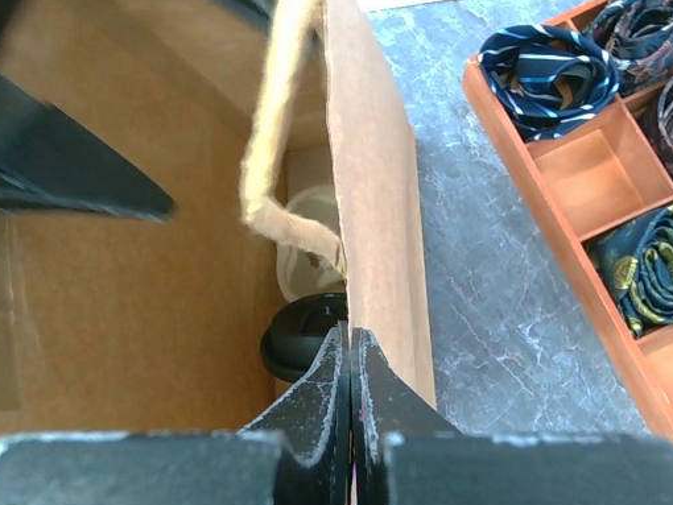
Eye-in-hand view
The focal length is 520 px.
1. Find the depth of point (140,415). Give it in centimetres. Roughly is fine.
26 centimetres.
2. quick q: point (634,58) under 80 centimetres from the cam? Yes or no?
Yes.
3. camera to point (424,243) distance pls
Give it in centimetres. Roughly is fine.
45 centimetres.
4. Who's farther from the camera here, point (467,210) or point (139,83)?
Point (467,210).
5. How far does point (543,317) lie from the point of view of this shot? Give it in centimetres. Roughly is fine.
42 centimetres.
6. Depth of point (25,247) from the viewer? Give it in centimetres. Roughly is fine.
21 centimetres.
